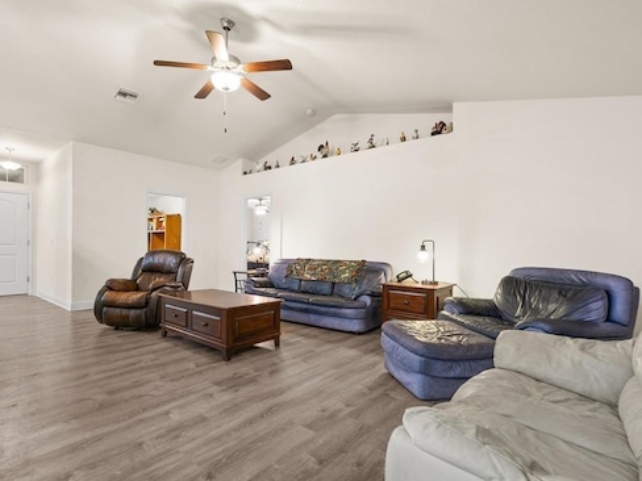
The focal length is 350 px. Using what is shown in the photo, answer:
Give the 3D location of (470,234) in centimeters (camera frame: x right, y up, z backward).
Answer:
(183, 7, -467)

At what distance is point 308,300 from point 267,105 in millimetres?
3050

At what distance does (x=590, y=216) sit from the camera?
405 cm

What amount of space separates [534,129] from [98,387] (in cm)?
502

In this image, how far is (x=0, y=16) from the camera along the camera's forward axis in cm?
296

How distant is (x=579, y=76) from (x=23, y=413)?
529 centimetres

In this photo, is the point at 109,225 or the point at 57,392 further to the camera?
the point at 109,225

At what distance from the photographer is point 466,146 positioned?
470 centimetres

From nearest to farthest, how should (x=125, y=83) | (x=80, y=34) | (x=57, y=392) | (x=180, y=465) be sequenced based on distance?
1. (x=180, y=465)
2. (x=57, y=392)
3. (x=80, y=34)
4. (x=125, y=83)

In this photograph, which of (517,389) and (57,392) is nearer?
(517,389)

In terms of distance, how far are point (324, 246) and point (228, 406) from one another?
3895 mm

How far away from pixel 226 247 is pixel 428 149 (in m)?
4.37

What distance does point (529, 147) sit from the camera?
434 cm

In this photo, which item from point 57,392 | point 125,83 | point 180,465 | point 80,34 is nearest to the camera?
point 180,465

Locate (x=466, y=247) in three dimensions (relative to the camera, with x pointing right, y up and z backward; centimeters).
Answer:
(180, -9, -469)

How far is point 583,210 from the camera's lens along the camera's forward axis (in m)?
4.08

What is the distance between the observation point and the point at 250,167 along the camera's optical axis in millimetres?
7332

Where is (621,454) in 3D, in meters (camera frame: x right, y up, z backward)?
(1.01, -0.73, -1.32)

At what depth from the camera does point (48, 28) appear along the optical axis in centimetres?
320

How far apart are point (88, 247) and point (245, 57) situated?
3936 millimetres

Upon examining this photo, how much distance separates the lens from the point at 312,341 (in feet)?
13.1

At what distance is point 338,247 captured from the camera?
230 inches

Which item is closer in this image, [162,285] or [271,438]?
[271,438]
